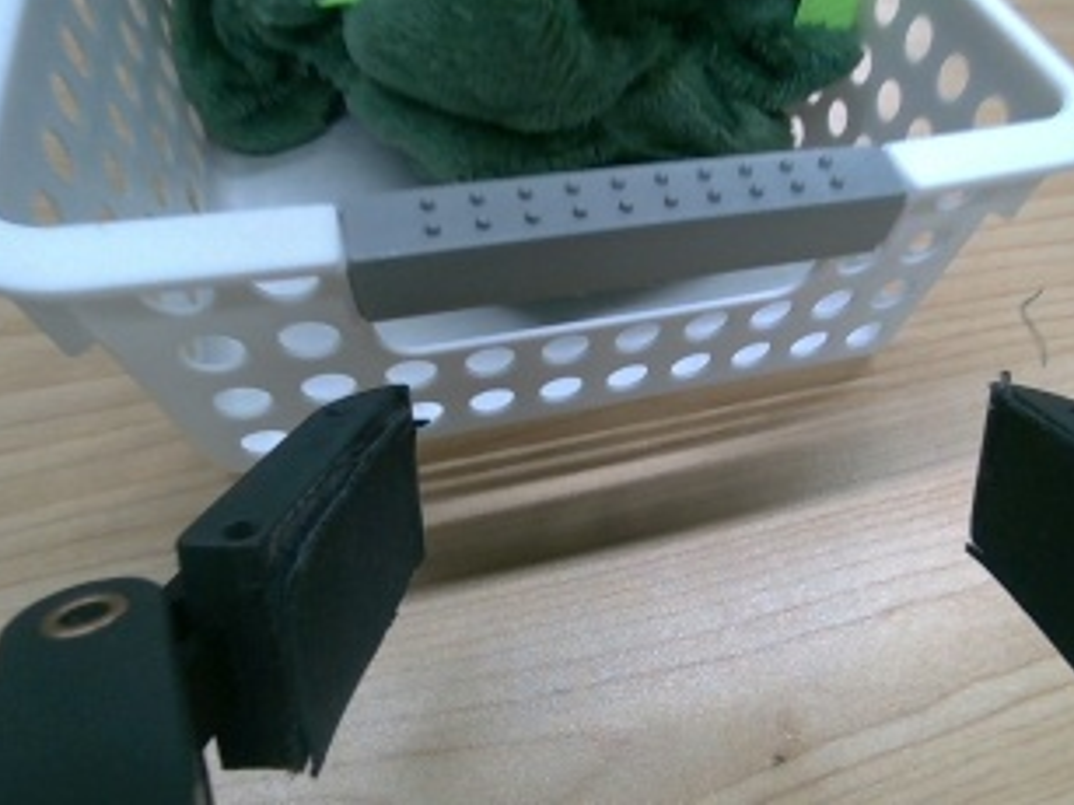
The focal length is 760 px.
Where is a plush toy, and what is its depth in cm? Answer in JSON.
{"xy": [512, 68], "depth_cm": 12.8}
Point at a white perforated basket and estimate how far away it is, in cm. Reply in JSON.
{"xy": [694, 271], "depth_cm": 11.3}
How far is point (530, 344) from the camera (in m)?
0.136
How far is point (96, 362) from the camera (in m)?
0.166
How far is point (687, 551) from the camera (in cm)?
15.5
